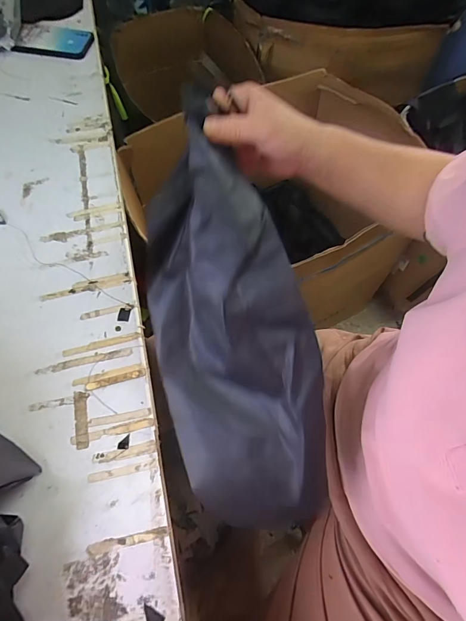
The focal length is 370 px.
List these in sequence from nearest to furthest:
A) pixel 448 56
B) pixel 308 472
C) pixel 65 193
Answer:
pixel 308 472 → pixel 65 193 → pixel 448 56

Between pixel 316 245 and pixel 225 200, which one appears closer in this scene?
pixel 225 200

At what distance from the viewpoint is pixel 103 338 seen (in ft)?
1.607

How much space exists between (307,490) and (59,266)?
44.1 cm

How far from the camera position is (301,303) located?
0.343 m

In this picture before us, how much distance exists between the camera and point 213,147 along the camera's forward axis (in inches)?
12.99

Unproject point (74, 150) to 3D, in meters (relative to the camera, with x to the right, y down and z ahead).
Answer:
(-0.272, -0.274, 0.629)

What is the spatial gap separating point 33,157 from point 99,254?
0.229 meters

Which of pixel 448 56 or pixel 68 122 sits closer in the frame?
pixel 68 122

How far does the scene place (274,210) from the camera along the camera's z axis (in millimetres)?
1140

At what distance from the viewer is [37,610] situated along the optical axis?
0.365 m

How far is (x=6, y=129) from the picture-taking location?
0.624m

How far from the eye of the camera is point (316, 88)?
1.011 m

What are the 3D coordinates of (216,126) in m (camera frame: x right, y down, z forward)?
(-0.015, -0.166, 0.331)

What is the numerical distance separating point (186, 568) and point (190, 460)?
0.630 metres

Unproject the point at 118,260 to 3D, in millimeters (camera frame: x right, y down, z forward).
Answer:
(-168, -74, 540)

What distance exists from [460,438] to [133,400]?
1.135ft

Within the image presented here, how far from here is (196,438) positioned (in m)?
0.381

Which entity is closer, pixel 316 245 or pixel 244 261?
pixel 244 261

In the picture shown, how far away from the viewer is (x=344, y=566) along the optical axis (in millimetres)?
457

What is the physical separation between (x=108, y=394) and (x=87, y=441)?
5.8 cm

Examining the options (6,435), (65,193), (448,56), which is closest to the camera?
(6,435)

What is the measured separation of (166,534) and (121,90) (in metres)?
1.106
